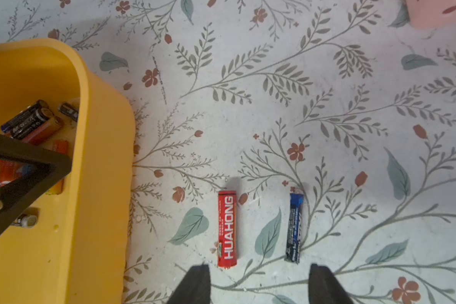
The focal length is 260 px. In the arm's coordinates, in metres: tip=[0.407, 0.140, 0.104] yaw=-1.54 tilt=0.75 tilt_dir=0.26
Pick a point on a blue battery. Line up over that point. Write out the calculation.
Blue battery: pixel (293, 227)
Where the gripper would land: (284, 250)
Gap right in the picture ~ 0.005 m
Gap up in the picture ~ 0.014 m
Picture right, in the arm's axes = (cos(yaw), sin(yaw)) = (cos(-1.54), sin(-1.54)) = (0.031, -1.000)
Picture up, in the arm's axes = (-sin(yaw), cos(yaw)) = (1.000, 0.031)
Move = gap right * picture right + gap up * picture up = 0.005 * (0.031, -1.000) + 0.014 * (1.000, 0.031) = (0.014, -0.005) m
Goal = tip + move = (0.407, 0.140) + (0.014, -0.005) = (0.421, 0.135) m
Length of the move = sqrt(0.014**2 + (-0.005)**2) = 0.015 m
Lined up before the move (within 0.02 m)? 0.015 < 0.02, so yes
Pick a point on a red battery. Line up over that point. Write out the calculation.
Red battery: pixel (227, 228)
Where the gripper would land: (284, 250)
Gap right in the picture ~ -0.039 m
Gap up in the picture ~ 0.012 m
Picture right, in the arm's axes = (cos(yaw), sin(yaw)) = (cos(-1.54), sin(-1.54)) = (0.031, -1.000)
Picture up, in the arm's axes = (-sin(yaw), cos(yaw)) = (1.000, 0.031)
Move = gap right * picture right + gap up * picture up = -0.039 * (0.031, -1.000) + 0.012 * (1.000, 0.031) = (0.011, 0.039) m
Goal = tip + move = (0.407, 0.140) + (0.011, 0.039) = (0.418, 0.179) m
Length of the move = sqrt(0.011**2 + 0.039**2) = 0.041 m
Lined up before the move (within 0.02 m)? 0.041 >= 0.02, so no
